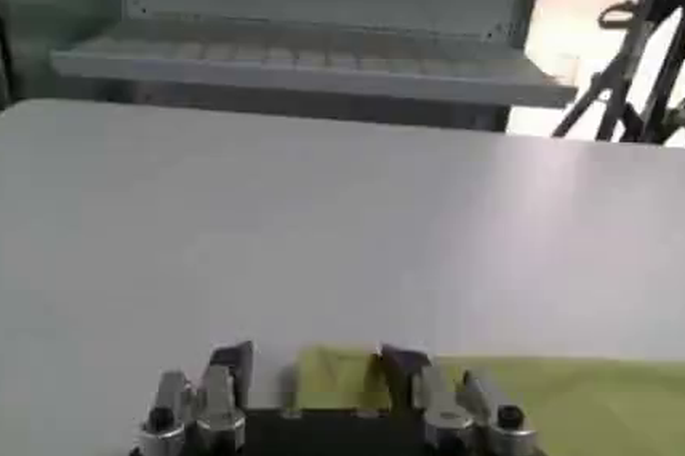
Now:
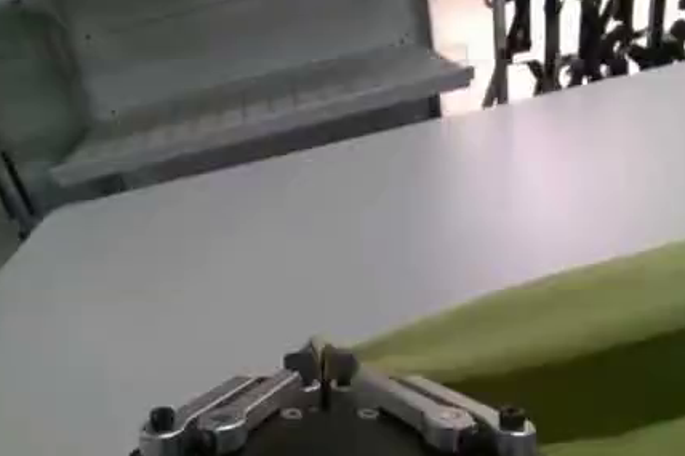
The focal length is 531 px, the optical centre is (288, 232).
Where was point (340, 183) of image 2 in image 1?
[432, 185]
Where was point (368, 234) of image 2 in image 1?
[483, 284]
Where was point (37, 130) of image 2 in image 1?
[49, 0]
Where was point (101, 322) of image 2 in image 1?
[31, 299]
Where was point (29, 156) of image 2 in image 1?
[30, 29]
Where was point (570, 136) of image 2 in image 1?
out of view
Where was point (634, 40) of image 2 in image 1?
out of view
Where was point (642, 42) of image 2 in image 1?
out of view
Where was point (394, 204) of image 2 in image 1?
[518, 245]
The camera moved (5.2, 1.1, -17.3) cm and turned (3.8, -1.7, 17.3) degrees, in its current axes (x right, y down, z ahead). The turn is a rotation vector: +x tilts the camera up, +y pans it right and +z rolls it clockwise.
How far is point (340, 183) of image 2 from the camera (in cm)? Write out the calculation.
In image 1: (432, 185)
Lens distortion: small
Corrected for the turn = (432, 185) rotated by (-3.8, 1.7, -17.3) degrees = (433, 177)
Shift in x = 433 − 340 = 93 px
Pixels from centre = 433 − 288 = 145 px
Depth = (focal length × move right − pixels from centre × move ahead) ÷ shift = (531 × 5.2 − 145 × (-17.3)) ÷ 93 = (2761.2 − (-2508.5)) ÷ 93 = 5269.7 ÷ 93 = 56.7 cm
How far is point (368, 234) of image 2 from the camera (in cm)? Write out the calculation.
In image 1: (483, 284)
Lens distortion: small
Corrected for the turn = (483, 284) rotated by (-3.8, 1.7, -17.3) degrees = (514, 256)
Shift in x = 514 − 368 = 146 px
Pixels from centre = 514 − 288 = 226 px
Depth = (focal length × move right − pixels from centre × move ahead) ÷ shift = (531 × 5.2 − 226 × (-17.3)) ÷ 146 = (2761.2 − (-3909.8)) ÷ 146 = 6671 ÷ 146 = 45.7 cm
